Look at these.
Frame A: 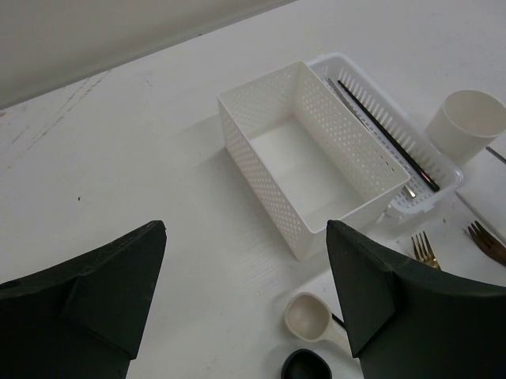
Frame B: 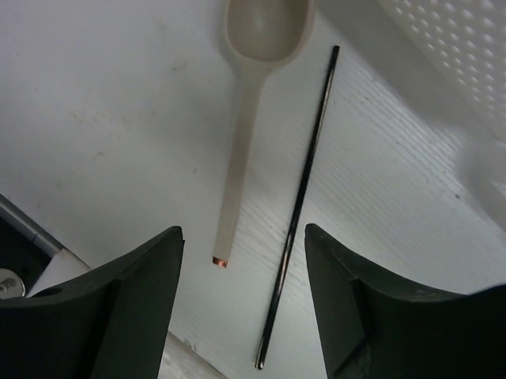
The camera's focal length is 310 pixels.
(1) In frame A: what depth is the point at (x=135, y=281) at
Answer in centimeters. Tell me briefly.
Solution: Roughly 11.3 centimeters.
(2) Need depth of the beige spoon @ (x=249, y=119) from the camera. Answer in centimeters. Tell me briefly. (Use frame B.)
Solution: It's 19.0 centimeters away.
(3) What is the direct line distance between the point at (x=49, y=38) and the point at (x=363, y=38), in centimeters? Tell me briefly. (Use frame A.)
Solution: 51.6 centimeters or so.
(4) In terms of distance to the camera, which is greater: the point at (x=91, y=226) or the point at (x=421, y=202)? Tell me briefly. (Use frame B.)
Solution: Farther: the point at (x=91, y=226)
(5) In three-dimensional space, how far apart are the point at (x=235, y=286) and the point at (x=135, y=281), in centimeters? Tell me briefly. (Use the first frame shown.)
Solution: 25.2 centimeters or so.
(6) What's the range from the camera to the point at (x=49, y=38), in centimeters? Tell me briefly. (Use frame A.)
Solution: Somewhere near 46.8 centimeters.
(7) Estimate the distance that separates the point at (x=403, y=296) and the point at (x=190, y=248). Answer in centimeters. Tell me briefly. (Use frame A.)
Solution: Best guess: 32.5 centimeters.
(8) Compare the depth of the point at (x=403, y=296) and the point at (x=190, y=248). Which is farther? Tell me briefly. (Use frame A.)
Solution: The more distant is the point at (x=190, y=248).
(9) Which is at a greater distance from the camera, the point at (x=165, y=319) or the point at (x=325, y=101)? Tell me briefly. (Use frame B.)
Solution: The point at (x=325, y=101), I'd say.
